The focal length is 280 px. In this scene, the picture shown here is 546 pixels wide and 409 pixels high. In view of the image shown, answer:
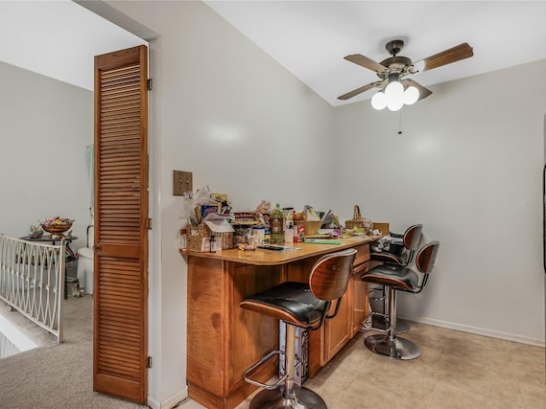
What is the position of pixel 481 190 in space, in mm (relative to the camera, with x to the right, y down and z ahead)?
(2072, -143, 2781)

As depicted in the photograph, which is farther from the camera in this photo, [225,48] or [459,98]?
[459,98]

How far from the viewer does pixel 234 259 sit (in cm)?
147

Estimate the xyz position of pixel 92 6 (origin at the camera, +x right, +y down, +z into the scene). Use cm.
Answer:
(-89, -98, 142)

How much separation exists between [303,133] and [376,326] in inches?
86.5

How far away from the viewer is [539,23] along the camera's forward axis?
80.8 inches

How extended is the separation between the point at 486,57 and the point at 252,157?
7.54 feet

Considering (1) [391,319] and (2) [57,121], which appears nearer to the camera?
(1) [391,319]

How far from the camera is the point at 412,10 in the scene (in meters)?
1.95

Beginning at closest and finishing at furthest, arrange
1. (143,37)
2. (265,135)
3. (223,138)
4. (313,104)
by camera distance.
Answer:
(143,37), (223,138), (265,135), (313,104)

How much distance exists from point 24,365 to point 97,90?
6.61ft

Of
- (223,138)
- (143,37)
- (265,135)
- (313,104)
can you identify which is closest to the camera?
(143,37)

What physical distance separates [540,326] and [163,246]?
129 inches

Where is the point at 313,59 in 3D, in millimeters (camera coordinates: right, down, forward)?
(375, -1344, 2624)

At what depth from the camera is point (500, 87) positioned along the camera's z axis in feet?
8.90

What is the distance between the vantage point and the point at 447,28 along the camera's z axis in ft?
7.00

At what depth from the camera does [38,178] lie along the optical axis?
3520mm

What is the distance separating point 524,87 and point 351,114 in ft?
5.49

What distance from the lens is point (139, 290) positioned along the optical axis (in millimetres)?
1712

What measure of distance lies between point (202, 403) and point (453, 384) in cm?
167

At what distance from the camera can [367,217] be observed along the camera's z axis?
3.45 metres

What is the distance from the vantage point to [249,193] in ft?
7.90

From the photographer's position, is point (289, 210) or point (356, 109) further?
point (356, 109)
